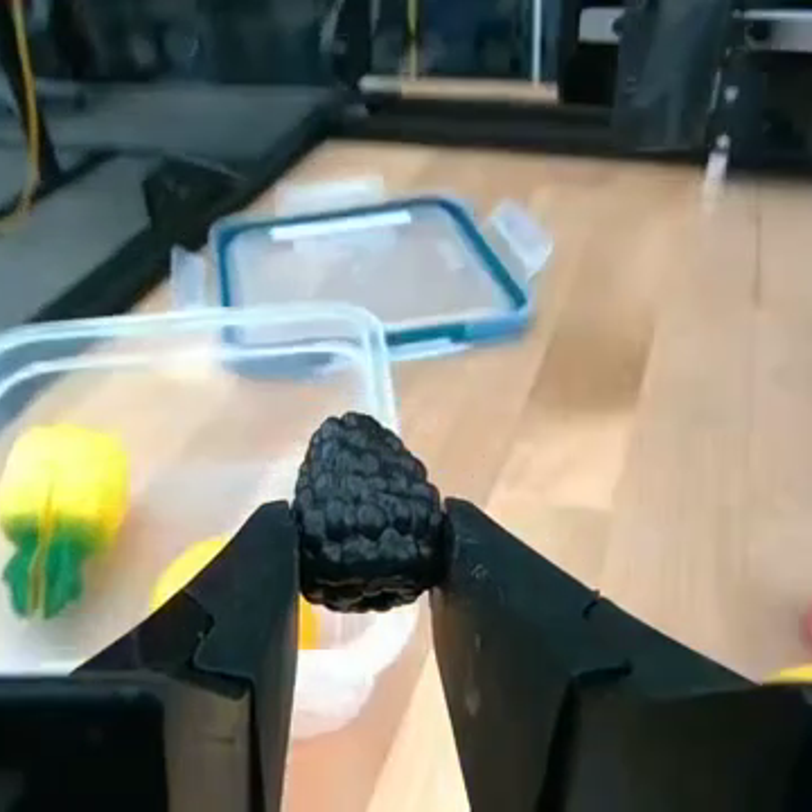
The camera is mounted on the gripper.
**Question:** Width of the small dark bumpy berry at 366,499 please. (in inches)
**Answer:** Close to 0.8 inches.

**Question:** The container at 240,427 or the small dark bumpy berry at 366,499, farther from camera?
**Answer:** That would be the container.

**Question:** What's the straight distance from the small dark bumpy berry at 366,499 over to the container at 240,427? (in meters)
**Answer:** Estimated: 0.253 meters.

